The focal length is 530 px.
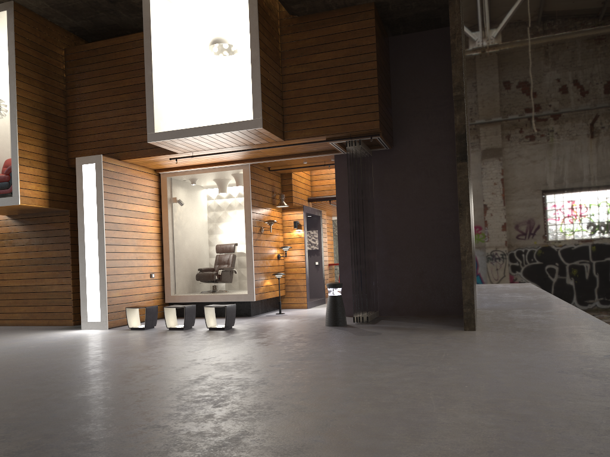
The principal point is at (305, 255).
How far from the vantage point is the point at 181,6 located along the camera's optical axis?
931 cm

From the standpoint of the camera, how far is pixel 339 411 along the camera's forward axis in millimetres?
3593

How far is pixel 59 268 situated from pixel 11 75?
3.54 metres

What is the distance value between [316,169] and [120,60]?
441cm

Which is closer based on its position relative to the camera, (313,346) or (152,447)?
(152,447)

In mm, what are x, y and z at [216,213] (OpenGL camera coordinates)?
(-2079, 963, -12399)

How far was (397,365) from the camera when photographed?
16.6 ft

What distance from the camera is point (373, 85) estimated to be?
827 centimetres

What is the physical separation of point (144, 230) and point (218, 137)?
9.97 ft

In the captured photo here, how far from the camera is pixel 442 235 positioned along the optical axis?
9291 mm

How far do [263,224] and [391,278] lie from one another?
2937 millimetres

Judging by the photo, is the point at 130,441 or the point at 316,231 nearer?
the point at 130,441

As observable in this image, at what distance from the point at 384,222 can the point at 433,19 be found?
3.55 metres

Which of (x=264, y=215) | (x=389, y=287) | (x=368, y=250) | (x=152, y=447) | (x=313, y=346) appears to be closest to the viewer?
(x=152, y=447)

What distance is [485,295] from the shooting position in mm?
13652

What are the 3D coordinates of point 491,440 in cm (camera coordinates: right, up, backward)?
(103, -102, -292)

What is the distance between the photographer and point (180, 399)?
410 cm

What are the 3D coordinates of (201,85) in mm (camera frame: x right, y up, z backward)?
(-1959, 3197, -9942)

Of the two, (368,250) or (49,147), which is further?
(49,147)

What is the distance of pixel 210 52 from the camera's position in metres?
8.97

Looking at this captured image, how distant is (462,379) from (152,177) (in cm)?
816

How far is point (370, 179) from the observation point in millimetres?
9272

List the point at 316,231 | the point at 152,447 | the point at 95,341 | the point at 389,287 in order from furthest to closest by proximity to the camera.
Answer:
the point at 316,231 → the point at 389,287 → the point at 95,341 → the point at 152,447
